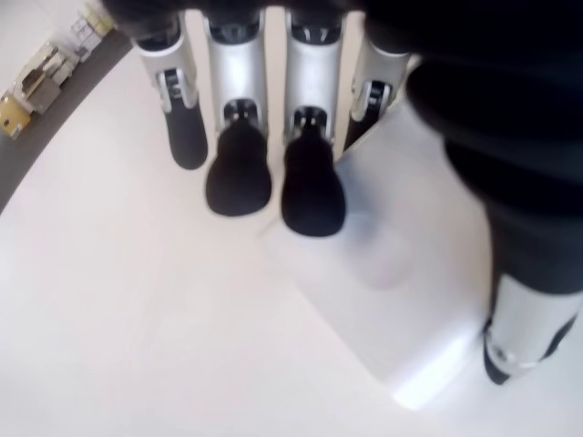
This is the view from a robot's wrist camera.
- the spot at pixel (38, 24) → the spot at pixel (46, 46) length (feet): 1.3
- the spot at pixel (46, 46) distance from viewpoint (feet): 12.2
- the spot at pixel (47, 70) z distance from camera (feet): 12.7
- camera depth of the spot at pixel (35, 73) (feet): 12.3
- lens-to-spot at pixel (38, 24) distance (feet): 11.2
